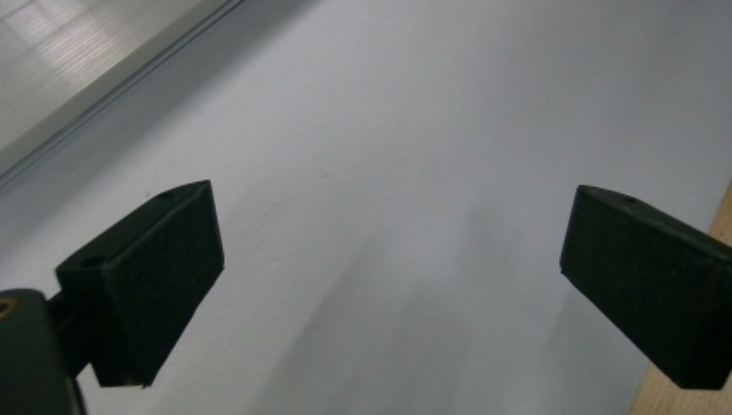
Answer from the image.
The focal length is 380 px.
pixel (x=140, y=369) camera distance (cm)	6.9
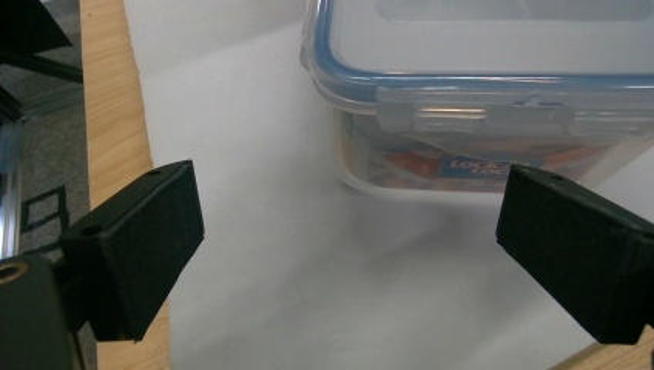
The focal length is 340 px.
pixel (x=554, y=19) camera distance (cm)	20.4
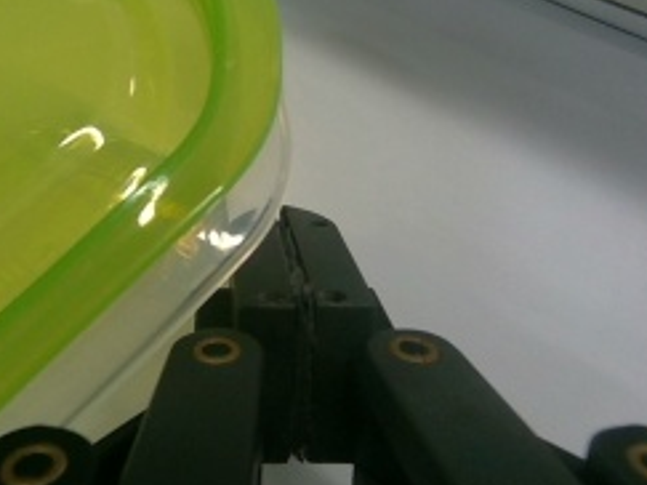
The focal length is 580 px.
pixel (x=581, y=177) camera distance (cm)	13.5
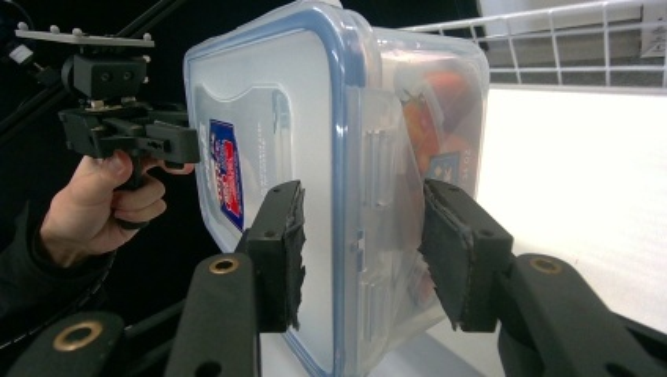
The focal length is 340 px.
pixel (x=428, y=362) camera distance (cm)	34.1
